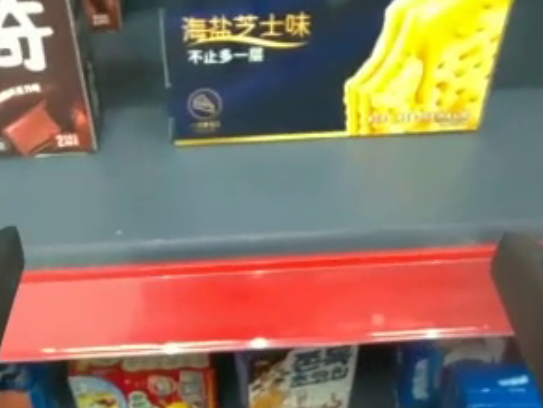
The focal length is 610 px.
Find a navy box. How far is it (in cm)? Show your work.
Pixel: (330, 39)
Opposite edges: (164, 44), (497, 44)
Size in the image = 497 - 164 = 333 px
Real size: about 15.0 cm
Distance = focal length * real size / size in the image = 610 * 15.0 / 333 = 27.5 cm
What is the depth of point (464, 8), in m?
0.258
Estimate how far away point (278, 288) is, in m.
0.243
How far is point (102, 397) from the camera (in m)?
0.584
